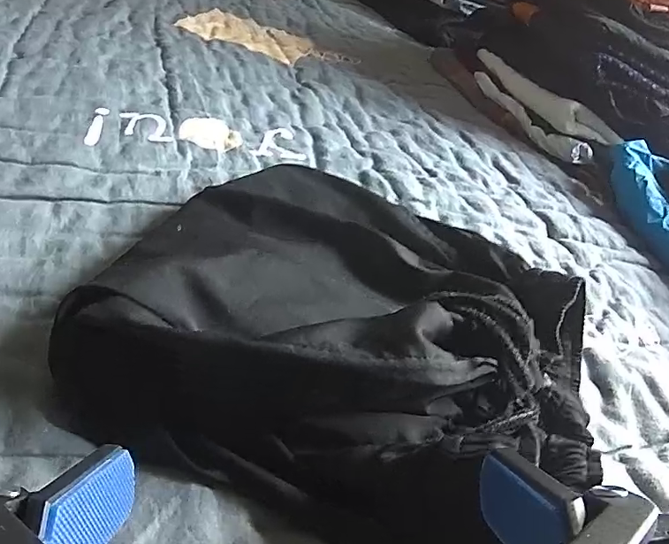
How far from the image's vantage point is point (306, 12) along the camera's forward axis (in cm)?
114.5

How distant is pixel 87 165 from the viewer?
0.448m

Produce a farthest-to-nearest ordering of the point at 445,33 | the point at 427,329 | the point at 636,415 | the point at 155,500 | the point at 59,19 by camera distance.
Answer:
the point at 445,33
the point at 59,19
the point at 636,415
the point at 427,329
the point at 155,500

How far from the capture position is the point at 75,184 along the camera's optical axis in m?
0.423

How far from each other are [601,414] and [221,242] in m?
0.256

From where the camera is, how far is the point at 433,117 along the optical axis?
779 mm

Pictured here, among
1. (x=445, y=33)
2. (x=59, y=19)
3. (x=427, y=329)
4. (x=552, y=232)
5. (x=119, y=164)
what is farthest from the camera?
(x=445, y=33)

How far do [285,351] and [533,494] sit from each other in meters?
0.150

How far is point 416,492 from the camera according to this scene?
23.4 cm

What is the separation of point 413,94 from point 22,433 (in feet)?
2.326

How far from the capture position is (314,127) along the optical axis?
0.640m

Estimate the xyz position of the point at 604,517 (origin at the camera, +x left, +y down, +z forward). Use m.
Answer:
(-0.041, 0.037, 0.089)

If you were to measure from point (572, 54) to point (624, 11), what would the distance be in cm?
9.9

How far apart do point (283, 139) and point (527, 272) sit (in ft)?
0.911

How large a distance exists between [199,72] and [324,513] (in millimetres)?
557

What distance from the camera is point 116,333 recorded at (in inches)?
10.00

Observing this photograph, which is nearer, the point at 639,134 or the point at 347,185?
the point at 347,185

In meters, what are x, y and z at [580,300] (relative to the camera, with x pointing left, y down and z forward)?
(-0.162, 0.018, 0.415)

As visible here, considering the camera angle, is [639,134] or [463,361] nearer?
[463,361]

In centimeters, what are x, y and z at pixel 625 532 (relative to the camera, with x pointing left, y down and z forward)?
(-4.2, 3.7, 8.4)

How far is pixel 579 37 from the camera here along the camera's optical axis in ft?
2.516

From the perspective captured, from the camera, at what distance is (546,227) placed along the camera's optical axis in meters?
0.609

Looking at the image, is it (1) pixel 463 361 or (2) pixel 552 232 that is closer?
(1) pixel 463 361
